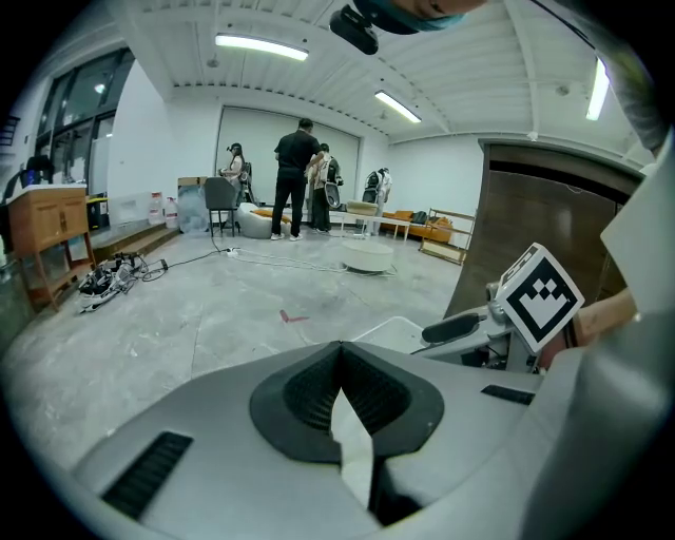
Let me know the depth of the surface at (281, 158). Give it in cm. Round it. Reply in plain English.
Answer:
The estimated depth of the surface at (281, 158) from the camera is 169 cm.
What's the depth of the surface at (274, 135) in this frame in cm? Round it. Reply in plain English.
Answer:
From the lens, the surface at (274, 135) is about 278 cm away.
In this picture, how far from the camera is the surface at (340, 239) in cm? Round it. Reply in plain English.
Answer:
Relative to the camera, the surface at (340, 239) sits at a depth of 247 cm.
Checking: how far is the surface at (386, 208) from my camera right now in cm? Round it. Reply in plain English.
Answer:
In this image, the depth of the surface at (386, 208) is roughly 463 cm.
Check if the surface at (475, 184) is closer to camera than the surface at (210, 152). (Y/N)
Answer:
N.
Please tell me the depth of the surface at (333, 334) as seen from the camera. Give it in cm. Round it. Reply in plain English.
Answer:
From the lens, the surface at (333, 334) is about 60 cm away.
